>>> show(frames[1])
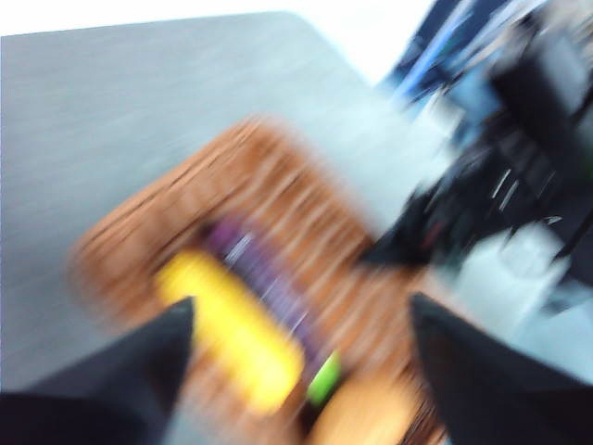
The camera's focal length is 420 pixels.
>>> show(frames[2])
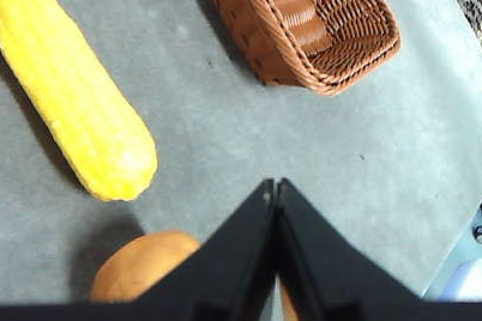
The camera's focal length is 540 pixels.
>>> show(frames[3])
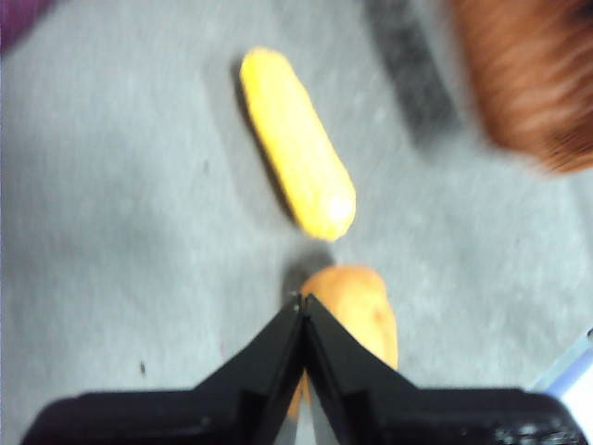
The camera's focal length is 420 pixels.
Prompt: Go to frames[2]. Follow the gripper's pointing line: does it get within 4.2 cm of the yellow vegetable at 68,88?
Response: No

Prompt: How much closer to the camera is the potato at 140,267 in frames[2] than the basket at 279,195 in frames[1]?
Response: 26.1 cm

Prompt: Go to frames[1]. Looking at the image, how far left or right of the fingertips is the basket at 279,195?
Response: Left 2.9 cm

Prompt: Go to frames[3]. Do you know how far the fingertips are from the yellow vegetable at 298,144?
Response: 15.4 cm

